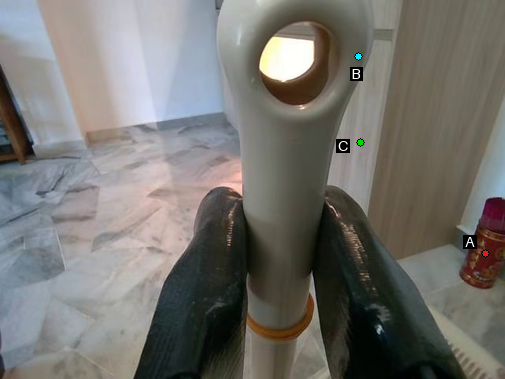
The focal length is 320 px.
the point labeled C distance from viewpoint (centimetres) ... 97.1
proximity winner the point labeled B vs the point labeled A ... point labeled B
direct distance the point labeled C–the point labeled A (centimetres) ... 51.5
